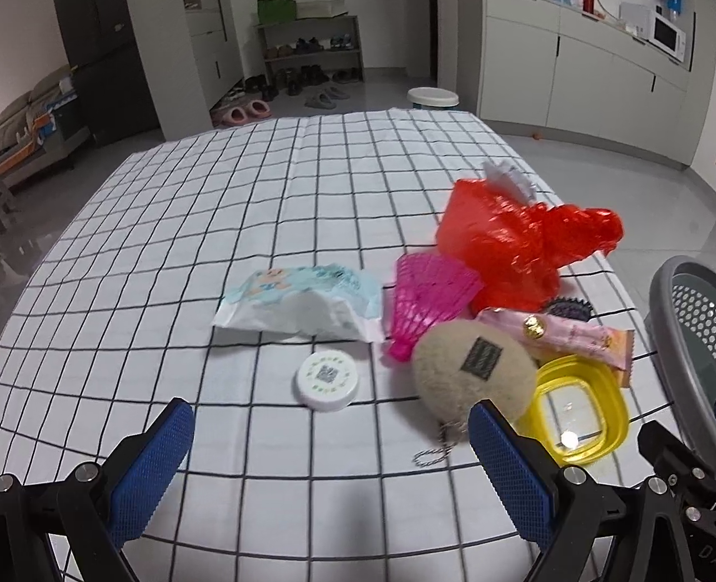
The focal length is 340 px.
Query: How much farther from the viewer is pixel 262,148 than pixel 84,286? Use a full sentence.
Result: Relative to the camera, pixel 262,148 is deeper than pixel 84,286 by 18.2 centimetres.
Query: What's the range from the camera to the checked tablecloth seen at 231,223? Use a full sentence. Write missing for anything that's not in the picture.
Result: In this image, the depth of the checked tablecloth seen at 231,223 is roughly 33.2 centimetres.
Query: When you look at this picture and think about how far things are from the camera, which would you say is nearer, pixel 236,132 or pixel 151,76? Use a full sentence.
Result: Looking at pixel 236,132 and pixel 151,76, what sits nearer the lens is pixel 236,132.
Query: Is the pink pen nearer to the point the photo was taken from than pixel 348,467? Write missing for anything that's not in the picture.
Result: missing
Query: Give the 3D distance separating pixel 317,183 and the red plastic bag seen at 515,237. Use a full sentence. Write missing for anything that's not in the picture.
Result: The direct distance between pixel 317,183 and the red plastic bag seen at 515,237 works out to 24.6 centimetres.
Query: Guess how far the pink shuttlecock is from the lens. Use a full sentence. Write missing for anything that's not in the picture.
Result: The pink shuttlecock sits 21.5 centimetres from the camera.
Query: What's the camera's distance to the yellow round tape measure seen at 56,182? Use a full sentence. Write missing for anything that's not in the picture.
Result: missing
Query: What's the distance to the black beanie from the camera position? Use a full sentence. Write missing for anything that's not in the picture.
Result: missing
